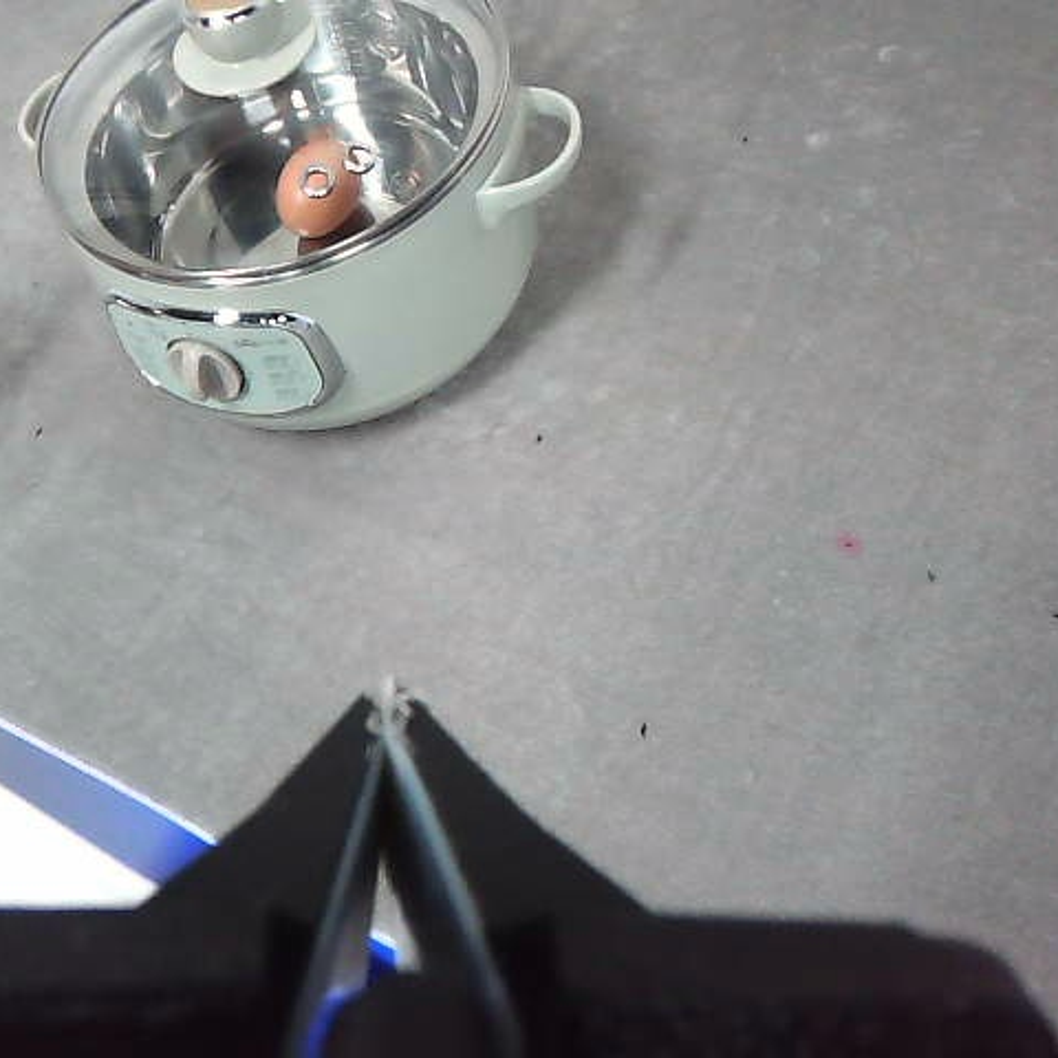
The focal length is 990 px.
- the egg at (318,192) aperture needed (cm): 4.7
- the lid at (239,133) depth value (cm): 55.6
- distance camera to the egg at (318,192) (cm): 52.3
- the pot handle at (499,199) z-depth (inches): 17.8
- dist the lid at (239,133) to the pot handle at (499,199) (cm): 18.4
